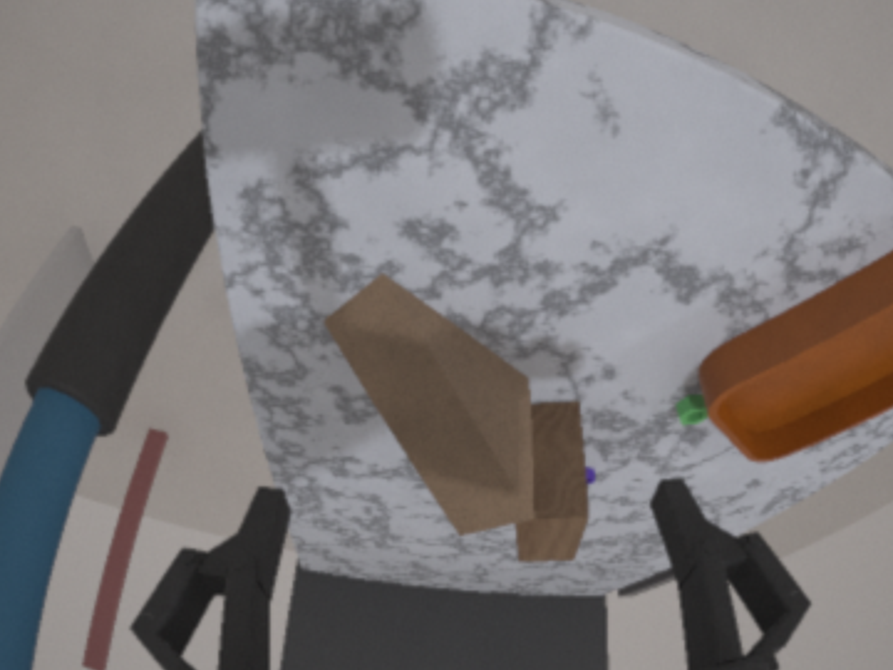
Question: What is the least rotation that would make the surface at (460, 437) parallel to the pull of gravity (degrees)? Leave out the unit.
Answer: 53

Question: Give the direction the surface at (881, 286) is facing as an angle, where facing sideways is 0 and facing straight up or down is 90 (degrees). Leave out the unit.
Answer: 0

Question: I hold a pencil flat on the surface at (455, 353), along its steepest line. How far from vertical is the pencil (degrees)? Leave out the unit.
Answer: 0

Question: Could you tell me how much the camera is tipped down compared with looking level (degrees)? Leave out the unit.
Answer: 40

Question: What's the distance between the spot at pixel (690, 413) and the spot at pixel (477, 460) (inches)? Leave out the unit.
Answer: 6

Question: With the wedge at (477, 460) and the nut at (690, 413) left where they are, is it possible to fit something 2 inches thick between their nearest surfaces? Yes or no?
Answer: Yes.

